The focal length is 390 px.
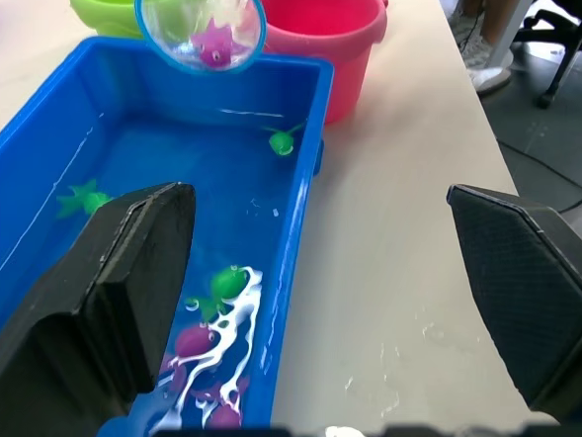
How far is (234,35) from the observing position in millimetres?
233

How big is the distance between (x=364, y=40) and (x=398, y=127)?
0.319 ft

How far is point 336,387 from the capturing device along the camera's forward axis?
0.710 feet

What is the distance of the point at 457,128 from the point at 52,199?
335mm

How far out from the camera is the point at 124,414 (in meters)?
0.069

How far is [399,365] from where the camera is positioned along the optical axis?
0.734ft

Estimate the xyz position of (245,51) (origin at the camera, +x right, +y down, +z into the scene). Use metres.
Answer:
(-0.028, -0.103, 0.239)

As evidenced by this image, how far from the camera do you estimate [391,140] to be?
13.41 inches

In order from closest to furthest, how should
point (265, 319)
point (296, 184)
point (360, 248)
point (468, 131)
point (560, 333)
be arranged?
point (560, 333) → point (265, 319) → point (296, 184) → point (360, 248) → point (468, 131)

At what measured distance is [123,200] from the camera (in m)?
0.075

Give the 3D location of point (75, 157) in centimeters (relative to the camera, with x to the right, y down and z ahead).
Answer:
(-15.8, -4.5, 28.5)

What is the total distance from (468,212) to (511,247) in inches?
0.77

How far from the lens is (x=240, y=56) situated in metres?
0.240

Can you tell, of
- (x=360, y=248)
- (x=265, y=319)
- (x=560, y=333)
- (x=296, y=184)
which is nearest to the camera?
(x=560, y=333)

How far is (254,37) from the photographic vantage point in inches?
9.29

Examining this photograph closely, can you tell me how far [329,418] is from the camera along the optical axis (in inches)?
8.14

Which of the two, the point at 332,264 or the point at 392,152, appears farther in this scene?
the point at 392,152

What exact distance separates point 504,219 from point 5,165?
0.264 meters

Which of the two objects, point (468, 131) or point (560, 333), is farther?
point (468, 131)

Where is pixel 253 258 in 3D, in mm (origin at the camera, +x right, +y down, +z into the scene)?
(-24, 26, 251)

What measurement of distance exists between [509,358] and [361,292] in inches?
7.02

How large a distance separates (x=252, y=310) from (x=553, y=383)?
181mm

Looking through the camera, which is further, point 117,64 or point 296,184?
point 117,64
